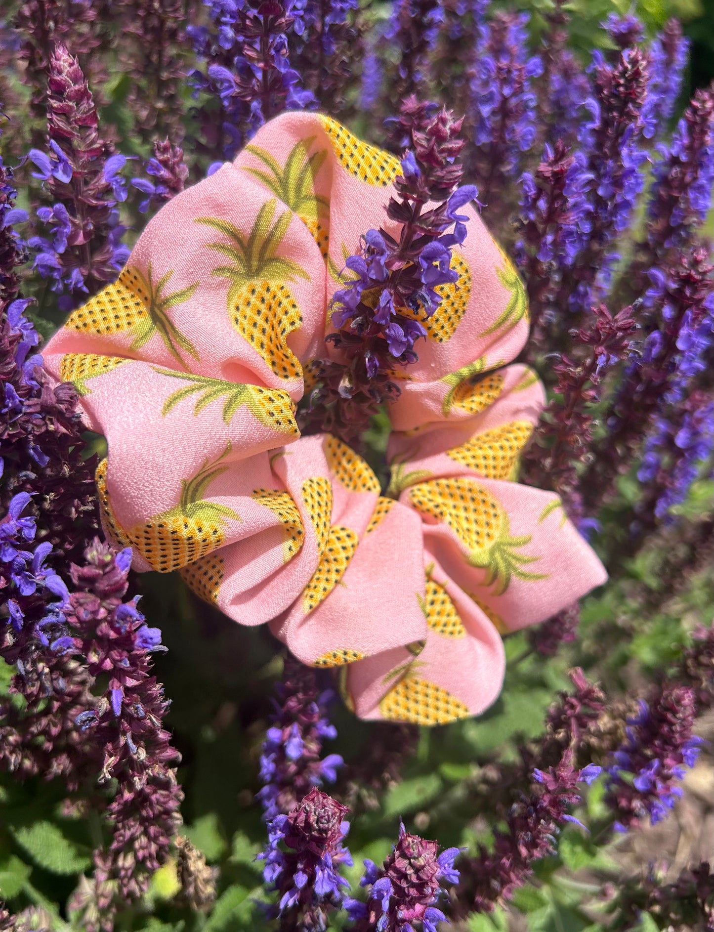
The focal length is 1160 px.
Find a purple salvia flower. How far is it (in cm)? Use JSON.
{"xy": [124, 723], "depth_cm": 21.8}
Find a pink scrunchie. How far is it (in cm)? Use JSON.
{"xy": [315, 495], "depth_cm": 24.7}
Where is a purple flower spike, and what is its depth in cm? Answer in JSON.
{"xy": [295, 743], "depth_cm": 25.6}
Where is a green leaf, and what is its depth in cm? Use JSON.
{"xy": [51, 848], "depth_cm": 26.7}
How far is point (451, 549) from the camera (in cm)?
26.3
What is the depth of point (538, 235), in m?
0.27
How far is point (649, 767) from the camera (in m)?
0.27
